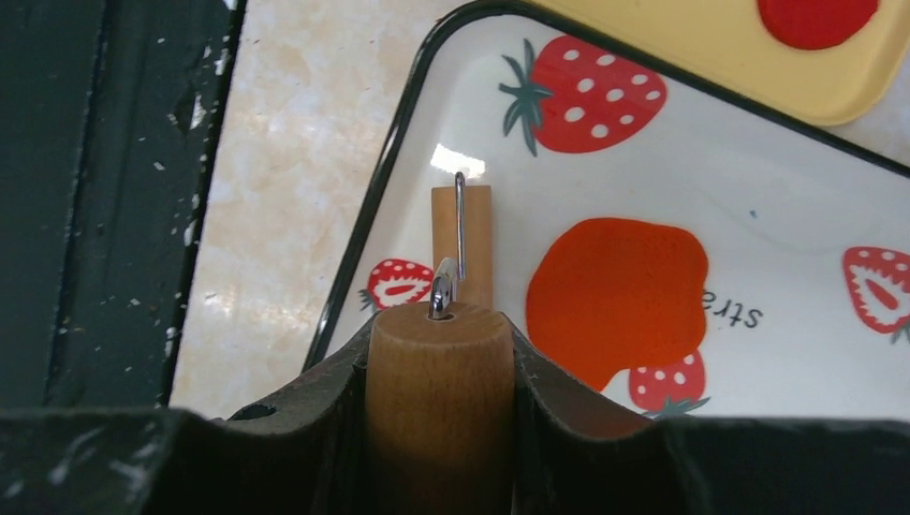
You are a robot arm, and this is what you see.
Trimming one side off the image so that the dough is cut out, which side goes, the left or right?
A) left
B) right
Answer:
B
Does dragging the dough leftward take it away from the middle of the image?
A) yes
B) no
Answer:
B
